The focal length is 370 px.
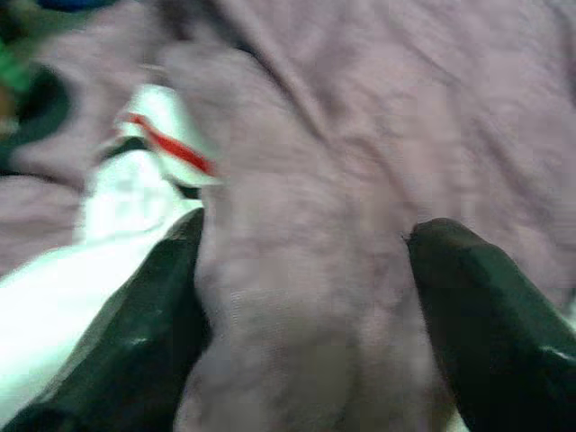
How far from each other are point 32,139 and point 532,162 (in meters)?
0.183

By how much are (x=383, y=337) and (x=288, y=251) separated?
3.4cm

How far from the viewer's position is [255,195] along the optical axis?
76mm

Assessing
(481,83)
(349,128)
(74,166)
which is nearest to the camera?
(349,128)

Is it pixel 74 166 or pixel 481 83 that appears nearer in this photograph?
pixel 481 83

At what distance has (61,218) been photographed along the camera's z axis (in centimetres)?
13.5

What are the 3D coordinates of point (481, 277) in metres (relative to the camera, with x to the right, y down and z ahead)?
(0.036, 0.012, 0.068)

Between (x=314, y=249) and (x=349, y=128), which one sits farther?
(x=349, y=128)

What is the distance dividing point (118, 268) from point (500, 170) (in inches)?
4.28

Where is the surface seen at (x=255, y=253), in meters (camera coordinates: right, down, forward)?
(-0.006, 0.008, 0.070)

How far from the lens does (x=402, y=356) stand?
0.085 meters

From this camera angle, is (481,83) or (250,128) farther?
(481,83)

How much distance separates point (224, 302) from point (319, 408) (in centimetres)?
2.8

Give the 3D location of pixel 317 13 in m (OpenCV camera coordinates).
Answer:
(0.010, -0.065, 0.120)

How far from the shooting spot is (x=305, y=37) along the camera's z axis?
0.116 metres

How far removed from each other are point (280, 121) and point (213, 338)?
0.172 ft

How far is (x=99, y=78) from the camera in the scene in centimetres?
17.7

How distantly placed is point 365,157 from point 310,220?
0.031 metres

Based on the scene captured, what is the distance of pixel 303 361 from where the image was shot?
69mm

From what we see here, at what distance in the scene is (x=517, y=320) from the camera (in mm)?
60

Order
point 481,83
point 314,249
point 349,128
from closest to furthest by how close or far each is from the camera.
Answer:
1. point 314,249
2. point 349,128
3. point 481,83

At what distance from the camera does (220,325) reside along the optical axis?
0.068 meters

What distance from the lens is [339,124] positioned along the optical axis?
0.096 m
